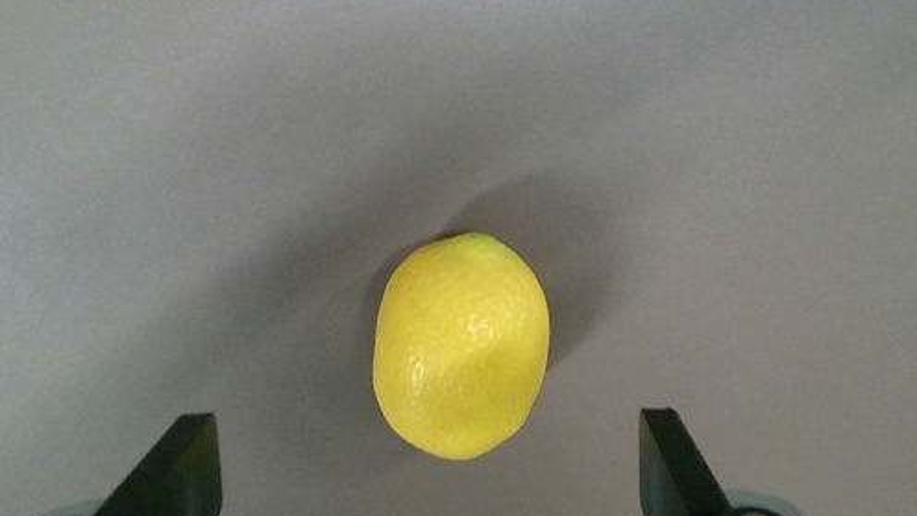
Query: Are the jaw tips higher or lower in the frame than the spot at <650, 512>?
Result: Higher.
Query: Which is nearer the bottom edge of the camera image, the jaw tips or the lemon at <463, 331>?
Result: The jaw tips.
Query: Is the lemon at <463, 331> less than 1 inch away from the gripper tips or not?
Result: No.
